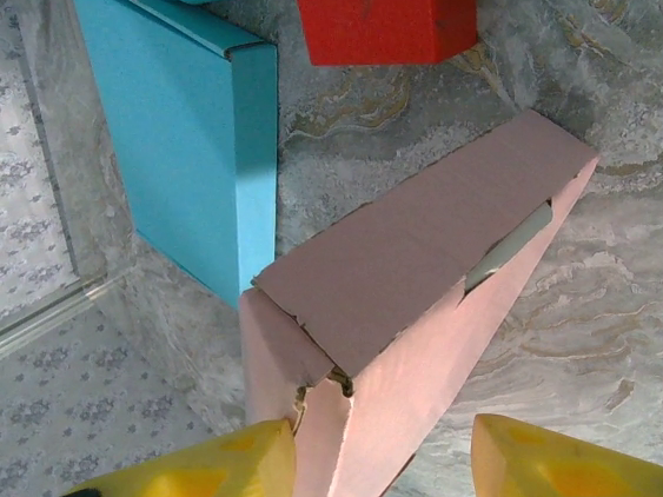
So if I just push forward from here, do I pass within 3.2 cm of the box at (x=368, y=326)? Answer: yep
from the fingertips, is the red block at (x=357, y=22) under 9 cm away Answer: nope
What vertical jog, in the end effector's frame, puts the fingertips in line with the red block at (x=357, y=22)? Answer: 8.1 cm up
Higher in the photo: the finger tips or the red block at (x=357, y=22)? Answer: the red block at (x=357, y=22)
